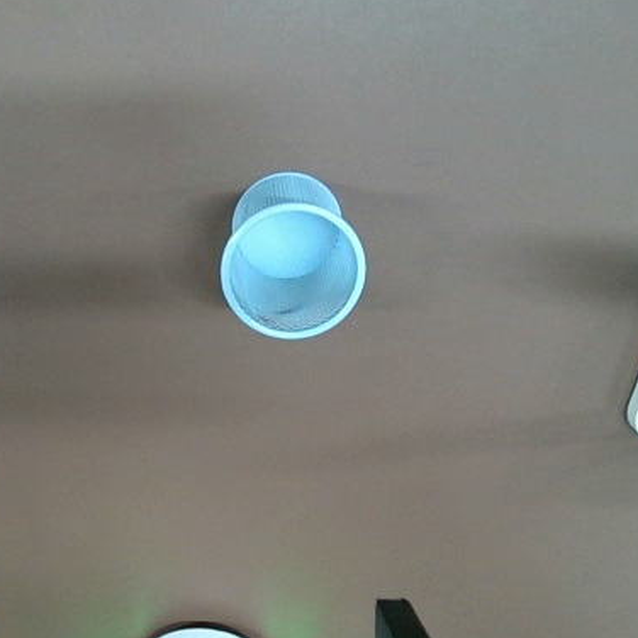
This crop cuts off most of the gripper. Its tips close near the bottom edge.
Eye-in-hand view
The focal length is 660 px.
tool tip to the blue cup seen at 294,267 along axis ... 35.1cm
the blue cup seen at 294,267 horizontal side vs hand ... right
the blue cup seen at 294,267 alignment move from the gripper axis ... 6.6cm right and 10.0cm up
